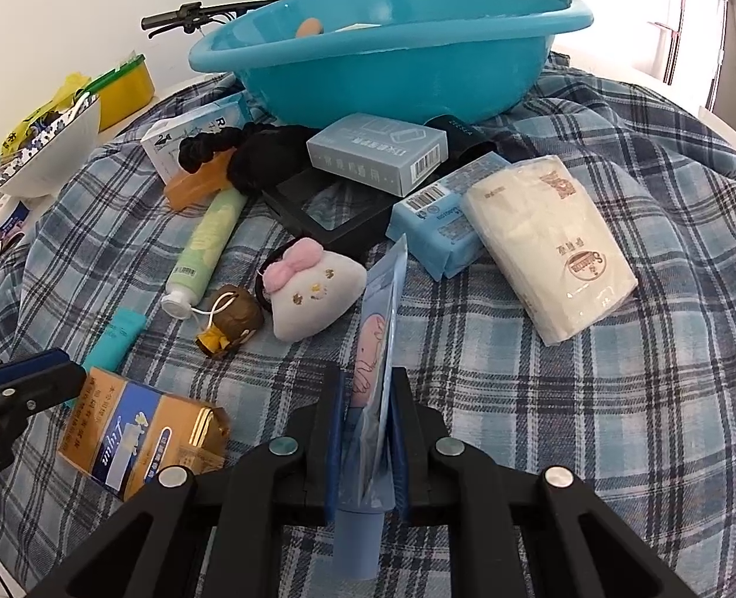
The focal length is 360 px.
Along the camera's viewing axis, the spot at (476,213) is 13.9 centimeters out.
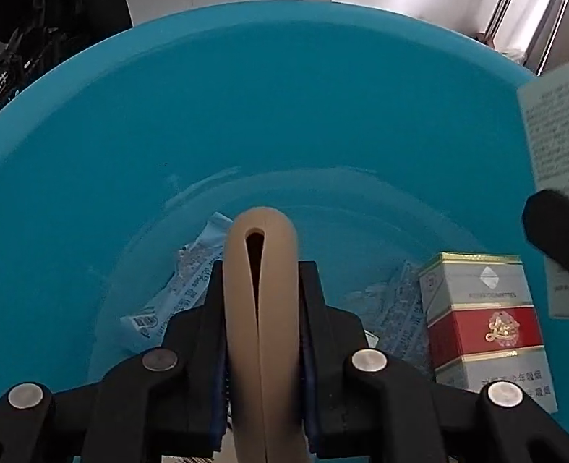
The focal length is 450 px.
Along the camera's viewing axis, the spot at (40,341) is 16.6 centimeters out.
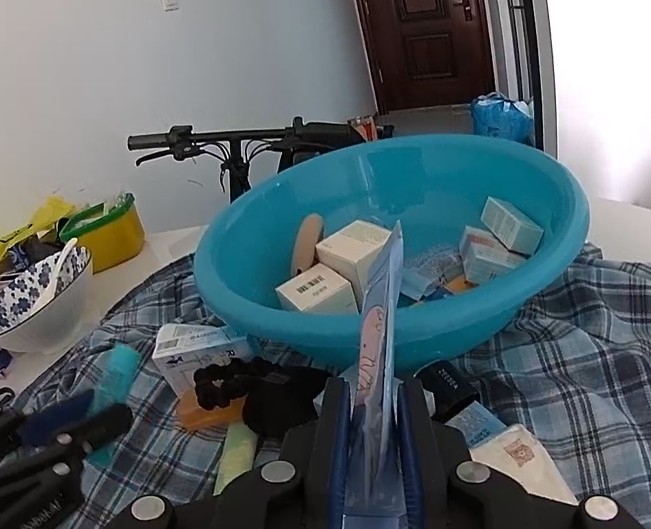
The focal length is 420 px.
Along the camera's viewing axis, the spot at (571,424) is 22.5 centimeters out.
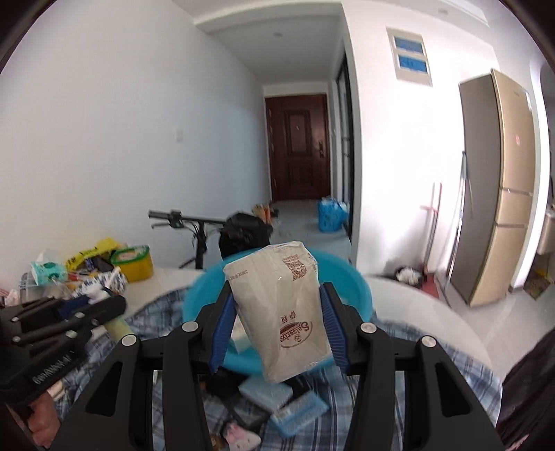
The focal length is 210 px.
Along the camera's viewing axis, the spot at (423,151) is 122.4 centimeters out.
